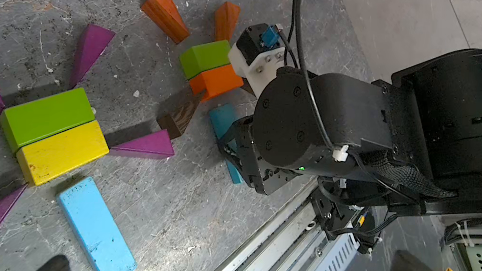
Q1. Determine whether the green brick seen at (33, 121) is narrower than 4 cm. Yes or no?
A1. Yes.

